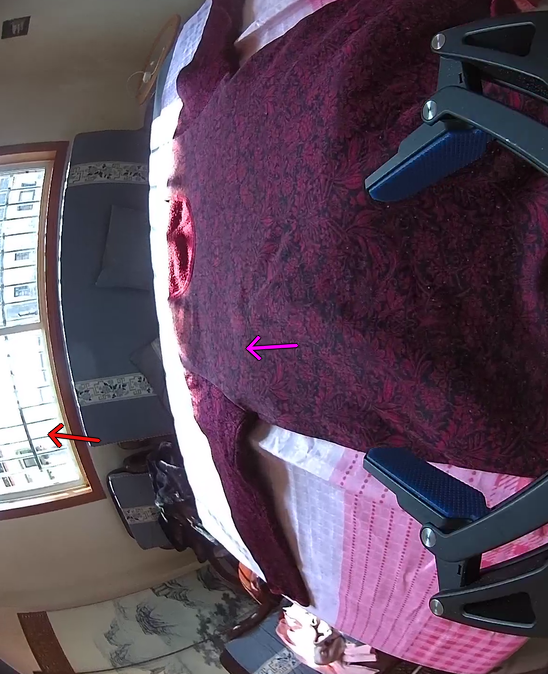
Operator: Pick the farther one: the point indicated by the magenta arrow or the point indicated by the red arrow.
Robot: The point indicated by the red arrow is the farther one.
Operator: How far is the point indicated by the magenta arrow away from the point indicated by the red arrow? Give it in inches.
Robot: Roughly 69.4 in.
